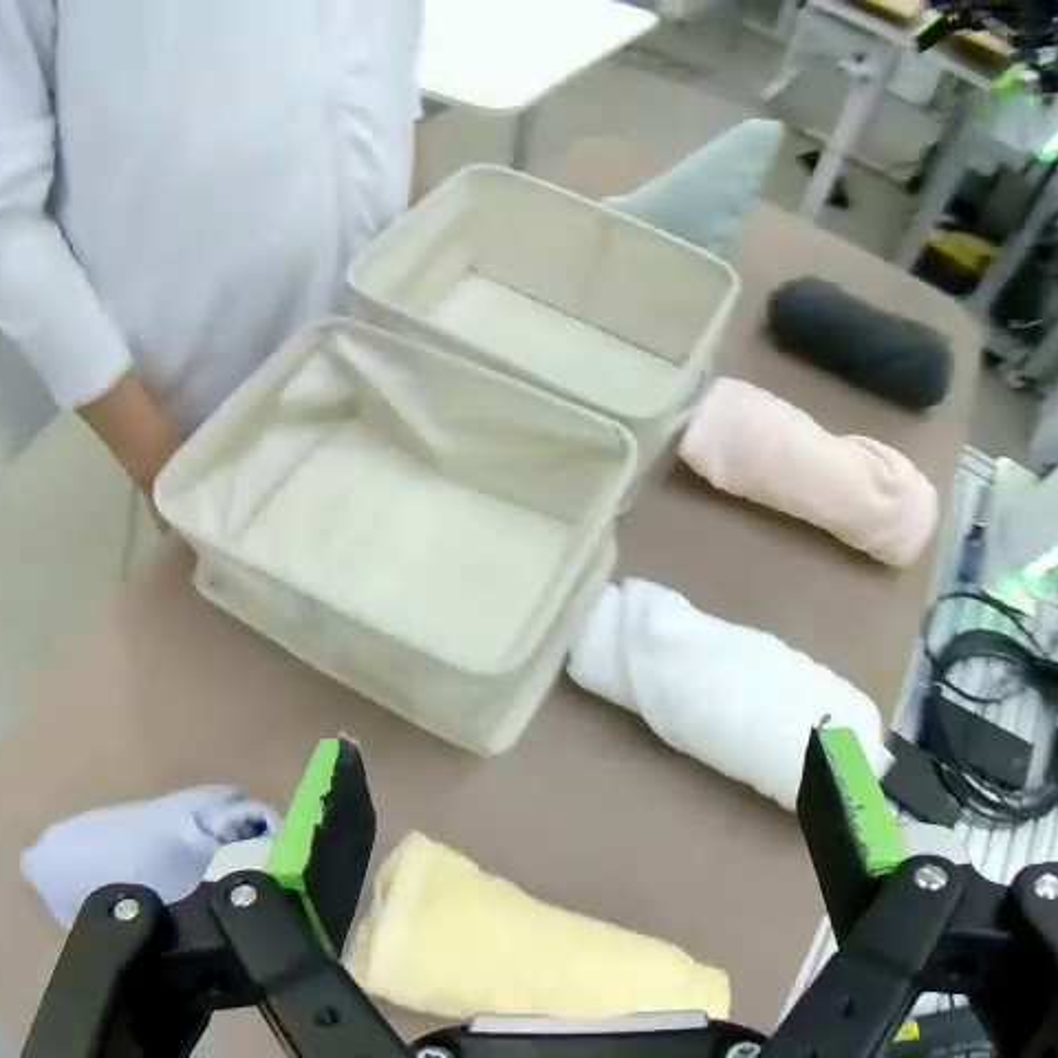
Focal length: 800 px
[INFO] breadth of the towel located at (754, 446): 78 millimetres
